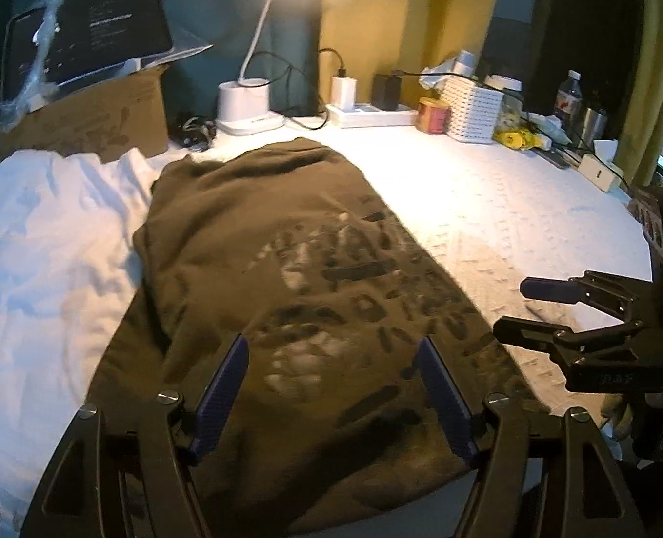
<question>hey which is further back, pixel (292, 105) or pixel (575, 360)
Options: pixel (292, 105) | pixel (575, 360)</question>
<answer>pixel (292, 105)</answer>
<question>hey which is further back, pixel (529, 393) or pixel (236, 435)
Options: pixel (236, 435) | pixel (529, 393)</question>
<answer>pixel (529, 393)</answer>
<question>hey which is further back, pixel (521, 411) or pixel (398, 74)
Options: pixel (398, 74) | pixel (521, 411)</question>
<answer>pixel (398, 74)</answer>
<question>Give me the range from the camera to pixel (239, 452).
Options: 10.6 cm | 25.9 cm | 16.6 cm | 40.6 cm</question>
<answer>10.6 cm</answer>
